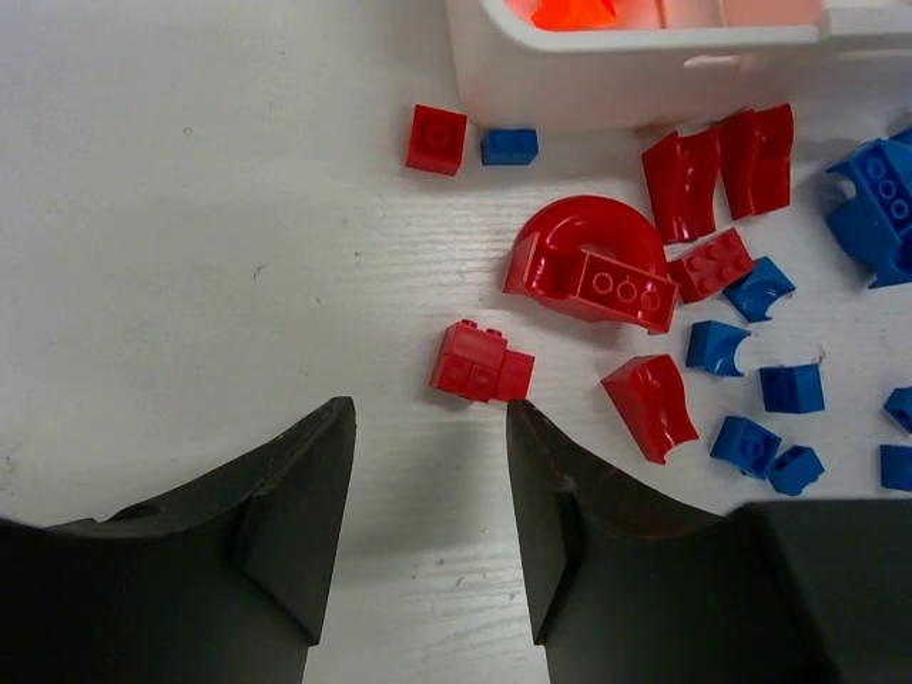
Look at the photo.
Suppose the arm on whichever side of the frame is closer handles the legos. Is that the left-side arm?
No

If you stuck a marker halfway between the legos and the small red brick at x=483, y=361, which side of the marker would the legos be on, right or left?
Right

